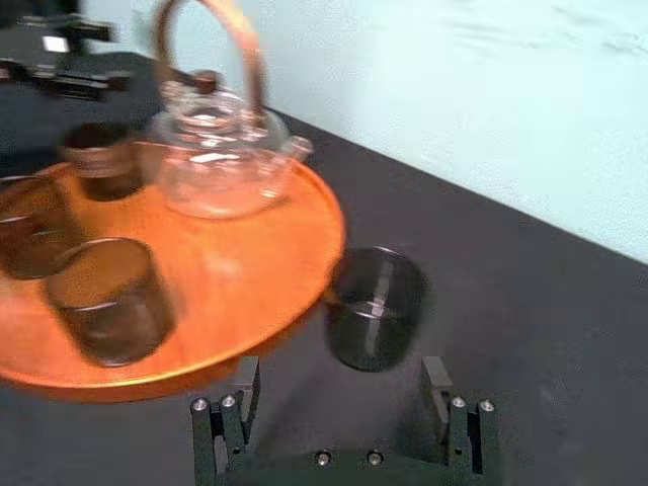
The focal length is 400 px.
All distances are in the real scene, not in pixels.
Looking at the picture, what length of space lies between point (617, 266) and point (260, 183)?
337 millimetres

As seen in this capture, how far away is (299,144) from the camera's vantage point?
1.112 feet

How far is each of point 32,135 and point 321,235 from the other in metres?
0.43

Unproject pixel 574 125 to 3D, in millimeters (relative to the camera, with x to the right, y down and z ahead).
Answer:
(232, -116, 370)

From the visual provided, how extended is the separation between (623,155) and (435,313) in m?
0.23

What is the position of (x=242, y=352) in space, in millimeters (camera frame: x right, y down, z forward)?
(-54, 67, 257)

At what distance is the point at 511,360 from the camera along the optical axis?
281 mm

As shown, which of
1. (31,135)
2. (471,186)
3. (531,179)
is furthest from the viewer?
(31,135)

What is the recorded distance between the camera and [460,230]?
39.6 centimetres

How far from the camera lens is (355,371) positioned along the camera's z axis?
27.1 centimetres

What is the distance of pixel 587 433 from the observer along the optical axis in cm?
24.3

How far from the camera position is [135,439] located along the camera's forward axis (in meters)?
0.23

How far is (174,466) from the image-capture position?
0.22m

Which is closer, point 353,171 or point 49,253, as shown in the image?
point 49,253

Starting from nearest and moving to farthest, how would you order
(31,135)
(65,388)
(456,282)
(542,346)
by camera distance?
(65,388) < (542,346) < (456,282) < (31,135)

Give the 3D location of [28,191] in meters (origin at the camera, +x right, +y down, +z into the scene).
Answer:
(-0.254, -0.049, 0.337)

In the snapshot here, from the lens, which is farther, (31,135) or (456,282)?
(31,135)

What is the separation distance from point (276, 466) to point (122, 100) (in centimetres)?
66.4

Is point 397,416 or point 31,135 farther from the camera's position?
point 31,135

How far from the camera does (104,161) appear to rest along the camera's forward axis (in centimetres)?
37.7

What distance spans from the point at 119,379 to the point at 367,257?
17.6 centimetres

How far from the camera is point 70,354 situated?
26.8 cm

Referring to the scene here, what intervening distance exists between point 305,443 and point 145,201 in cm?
29.8
